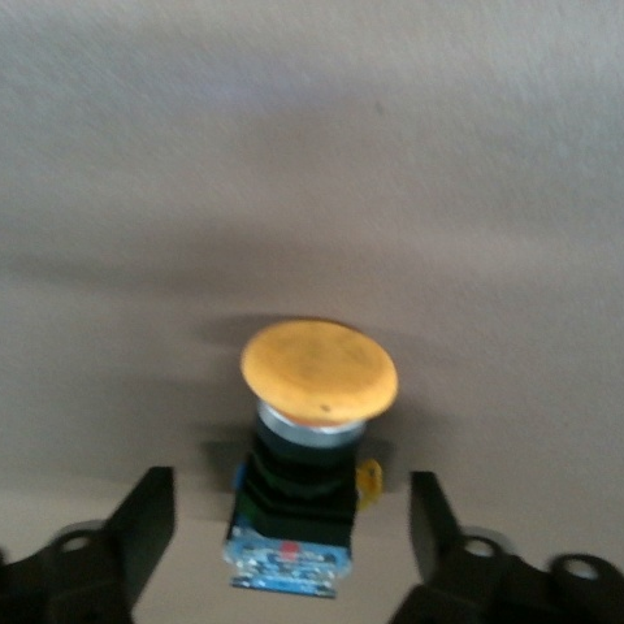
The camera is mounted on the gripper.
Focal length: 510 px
> Work out how far left or right the button is from the claw. [cm]
0.9 centimetres to the right.
